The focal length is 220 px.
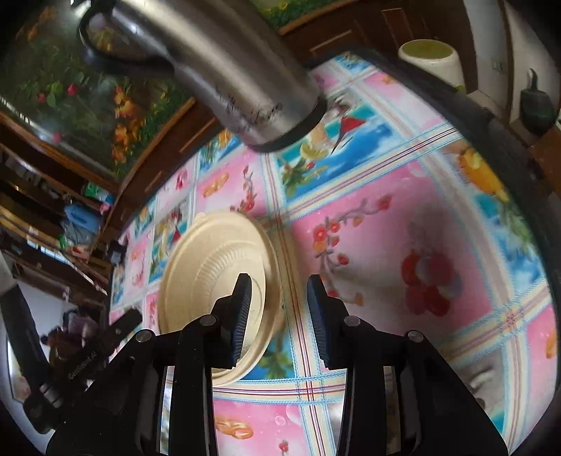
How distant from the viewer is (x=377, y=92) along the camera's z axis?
0.637ft

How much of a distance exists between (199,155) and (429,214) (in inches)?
15.13

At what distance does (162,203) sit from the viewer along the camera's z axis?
1.342 ft

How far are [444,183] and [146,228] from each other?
1.709 feet

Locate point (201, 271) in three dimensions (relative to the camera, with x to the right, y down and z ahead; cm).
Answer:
(-8.0, 4.4, 21.4)

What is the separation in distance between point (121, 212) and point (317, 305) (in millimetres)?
1565

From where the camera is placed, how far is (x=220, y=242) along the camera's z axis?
0.21 m

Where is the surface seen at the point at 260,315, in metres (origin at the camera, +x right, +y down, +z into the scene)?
(-0.015, 0.073, 0.173)

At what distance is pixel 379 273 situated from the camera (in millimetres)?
134

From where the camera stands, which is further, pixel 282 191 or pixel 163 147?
pixel 163 147

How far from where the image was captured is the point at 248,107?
0.646 feet

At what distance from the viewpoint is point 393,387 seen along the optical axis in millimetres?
94

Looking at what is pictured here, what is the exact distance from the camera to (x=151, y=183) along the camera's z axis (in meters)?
1.17

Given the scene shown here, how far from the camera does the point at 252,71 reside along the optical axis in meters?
0.17

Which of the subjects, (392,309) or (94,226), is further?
(94,226)

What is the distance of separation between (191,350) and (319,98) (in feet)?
0.88

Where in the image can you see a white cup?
(433, 60)

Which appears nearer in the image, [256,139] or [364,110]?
[364,110]
